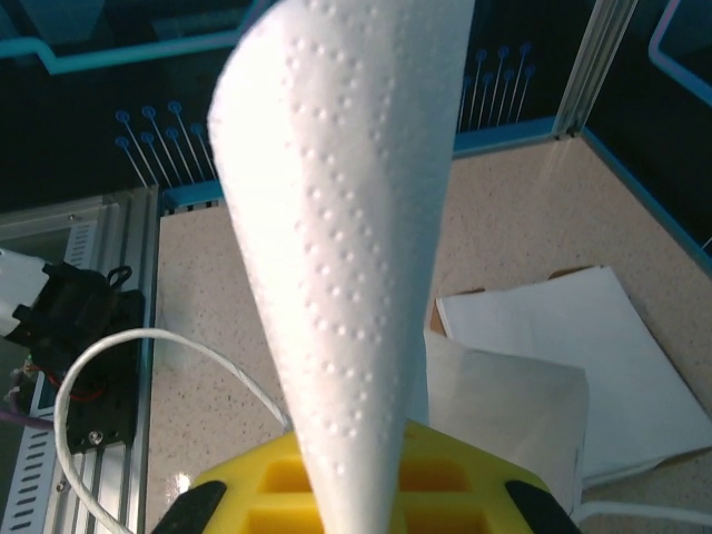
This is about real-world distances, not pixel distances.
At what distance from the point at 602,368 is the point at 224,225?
0.52 meters

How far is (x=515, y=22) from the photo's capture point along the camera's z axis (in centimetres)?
64.0

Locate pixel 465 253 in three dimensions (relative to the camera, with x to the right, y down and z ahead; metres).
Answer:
(0.147, -0.025, 0.596)

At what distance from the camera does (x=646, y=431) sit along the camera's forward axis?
38.3cm

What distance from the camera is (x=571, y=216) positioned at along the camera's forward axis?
62.8 centimetres

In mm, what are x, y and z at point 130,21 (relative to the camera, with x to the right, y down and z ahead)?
(-275, -303, 523)

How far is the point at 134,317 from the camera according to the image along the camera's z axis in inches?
21.30

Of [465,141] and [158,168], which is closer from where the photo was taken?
[158,168]

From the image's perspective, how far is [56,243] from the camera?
642mm

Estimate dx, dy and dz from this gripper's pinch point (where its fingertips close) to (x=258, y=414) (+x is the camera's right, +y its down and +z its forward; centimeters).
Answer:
(-10.9, 12.0, 37.8)

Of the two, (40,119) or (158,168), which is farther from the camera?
(158,168)

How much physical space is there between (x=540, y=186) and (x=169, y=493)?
633 mm

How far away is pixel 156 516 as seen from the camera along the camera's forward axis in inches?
16.25

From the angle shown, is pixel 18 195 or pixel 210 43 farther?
pixel 18 195

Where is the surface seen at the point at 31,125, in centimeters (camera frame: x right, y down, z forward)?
(-44.5, -20.0, 58.8)

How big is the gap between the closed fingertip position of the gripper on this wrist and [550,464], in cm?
15.1

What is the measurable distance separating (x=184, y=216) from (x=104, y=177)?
14.8cm

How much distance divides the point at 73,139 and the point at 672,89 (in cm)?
84.4

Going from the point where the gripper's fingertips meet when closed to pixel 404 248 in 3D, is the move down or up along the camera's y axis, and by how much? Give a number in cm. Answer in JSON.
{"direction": "up", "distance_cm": 3.7}

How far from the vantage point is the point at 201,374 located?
501mm

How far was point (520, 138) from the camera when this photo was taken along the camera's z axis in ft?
2.52

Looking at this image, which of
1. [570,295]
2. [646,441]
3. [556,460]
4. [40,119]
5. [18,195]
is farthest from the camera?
[18,195]

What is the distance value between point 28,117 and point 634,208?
2.818 ft

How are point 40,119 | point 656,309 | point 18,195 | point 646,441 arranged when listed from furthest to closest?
point 18,195 → point 40,119 → point 656,309 → point 646,441

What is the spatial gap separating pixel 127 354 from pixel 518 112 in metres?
0.72

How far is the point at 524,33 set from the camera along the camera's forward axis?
2.151ft

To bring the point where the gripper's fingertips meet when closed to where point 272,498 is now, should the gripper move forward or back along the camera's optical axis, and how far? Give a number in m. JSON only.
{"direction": "back", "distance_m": 0.034}
